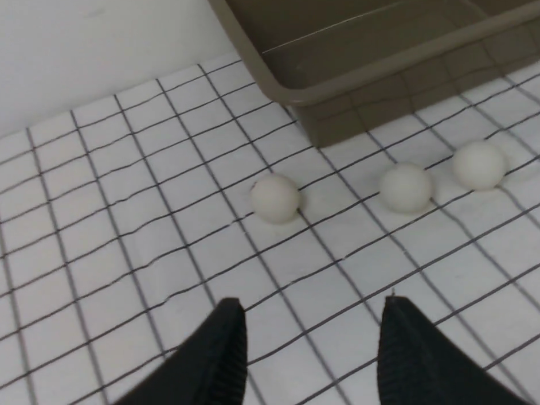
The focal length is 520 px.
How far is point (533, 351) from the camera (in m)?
0.330
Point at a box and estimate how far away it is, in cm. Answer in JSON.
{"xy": [356, 57], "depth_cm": 53.3}
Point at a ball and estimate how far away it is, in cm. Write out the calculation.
Location: (406, 183)
Opposite edges: (379, 188), (433, 188)
Apparent size = 433 - 379 = 54 px
Physical size ≈ 4.0 cm
Depth = focal length * physical size / apparent size = 520 * 4.0 / 54 = 38.5 cm
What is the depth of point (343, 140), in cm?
46.6
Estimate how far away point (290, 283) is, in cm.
38.4
